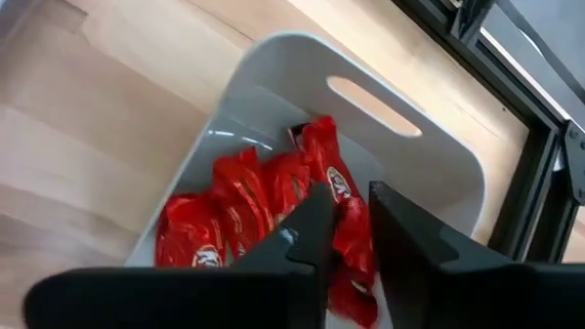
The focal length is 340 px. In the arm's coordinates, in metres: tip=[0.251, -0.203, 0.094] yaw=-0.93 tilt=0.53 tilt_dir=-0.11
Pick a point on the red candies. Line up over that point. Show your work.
Red candies: pixel (241, 211)
Spot straight below the gripper: (291, 178)
Gap right in the picture ≈ -0.028 m
Gap up in the picture ≈ -0.017 m
Picture right, in the arm's axes = (cos(yaw), sin(yaw)) = (cos(-0.93), sin(-0.93)) = (0.598, -0.802)
Picture up, in the arm's axes = (-sin(yaw), cos(yaw)) = (0.802, 0.598)
Move = gap right · picture right + gap up · picture up = -0.028 · (0.598, -0.802) + (-0.017) · (0.802, 0.598) = (-0.030, 0.012) m
Target = tip + move = (0.251, -0.203) + (-0.030, 0.012) = (0.221, -0.191) m
Length of the move = √((-0.030)² + 0.012²) = 0.032 m
Already lined up (within 0.02 m)? 0.032 ≥ 0.02, so no
